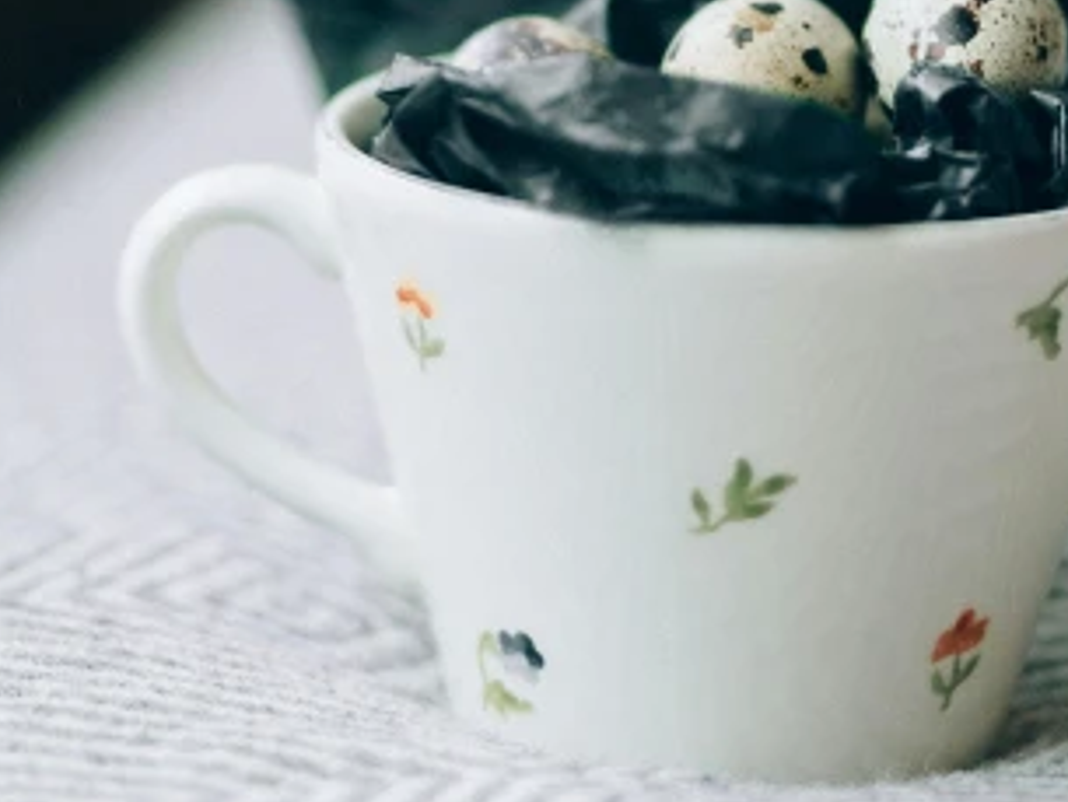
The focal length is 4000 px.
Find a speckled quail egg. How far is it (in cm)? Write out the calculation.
Position in the image: (964, 22)
Endpoints: (870, 12), (1062, 29)
Apparent size = √((1062 - 870)² + (29 - 12)²) = 193 px
Actual size ≈ 2.5 cm
Depth = focal length · actual size / apparent size = 4000 · 2.5 / 193 = 51.8 cm
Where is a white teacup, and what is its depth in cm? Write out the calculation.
Position in the image: (698, 450)
Endpoints: (131, 344), (1066, 513)
Apparent size = √((1066 - 131)² + (513 - 344)²) = 950 px
Actual size ≈ 11.5 cm
Depth = focal length · actual size / apparent size = 4000 · 11.5 / 950 = 48.4 cm
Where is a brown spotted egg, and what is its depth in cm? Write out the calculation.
Position in the image: (772, 47)
Endpoints: (677, 29), (859, 64)
Apparent size = √((859 - 677)² + (64 - 29)²) = 185 px
Actual size ≈ 2.4 cm
Depth = focal length · actual size / apparent size = 4000 · 2.4 / 185 = 51.9 cm
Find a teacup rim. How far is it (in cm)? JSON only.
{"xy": [747, 229], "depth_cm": 46.6}
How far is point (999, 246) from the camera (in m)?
0.469
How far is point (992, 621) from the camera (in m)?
0.498
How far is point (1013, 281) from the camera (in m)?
0.473
